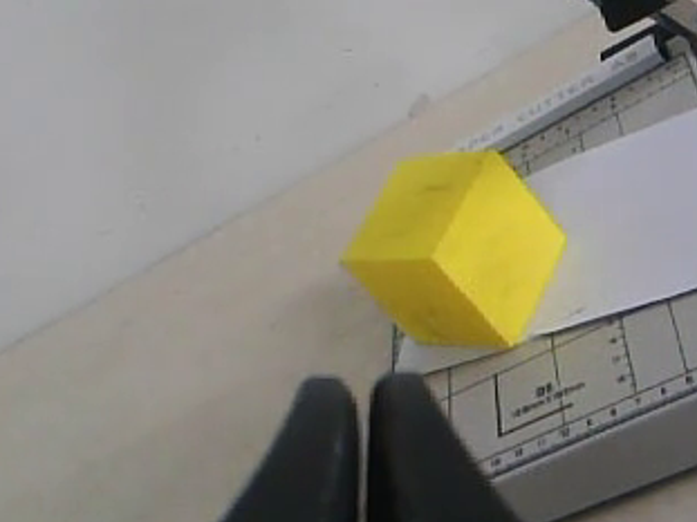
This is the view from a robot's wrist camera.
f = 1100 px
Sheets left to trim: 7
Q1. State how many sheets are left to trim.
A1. 7 sheets

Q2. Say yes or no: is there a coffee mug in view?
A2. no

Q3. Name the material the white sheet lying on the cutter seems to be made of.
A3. paper

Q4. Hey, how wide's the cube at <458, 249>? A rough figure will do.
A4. 8 cm

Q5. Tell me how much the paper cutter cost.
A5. can't tell from the photo

